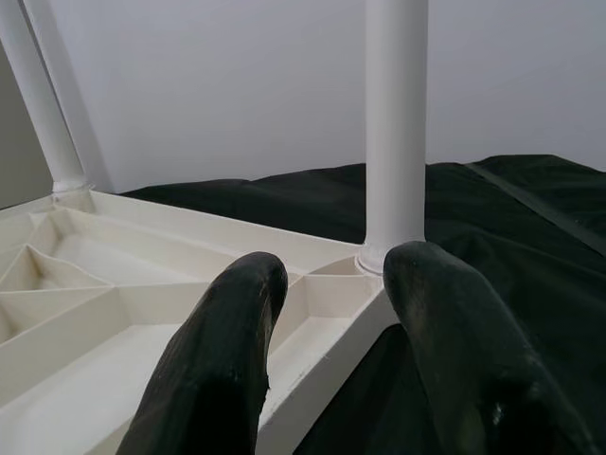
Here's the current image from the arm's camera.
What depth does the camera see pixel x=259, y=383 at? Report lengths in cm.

6.8 cm.

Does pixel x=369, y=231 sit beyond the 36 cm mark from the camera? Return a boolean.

False

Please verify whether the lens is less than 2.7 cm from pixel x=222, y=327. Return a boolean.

False

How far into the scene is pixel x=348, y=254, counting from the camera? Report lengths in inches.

9.9 in.

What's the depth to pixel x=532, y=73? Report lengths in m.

0.464 m.

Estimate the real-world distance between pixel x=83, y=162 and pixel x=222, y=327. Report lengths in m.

0.570 m.

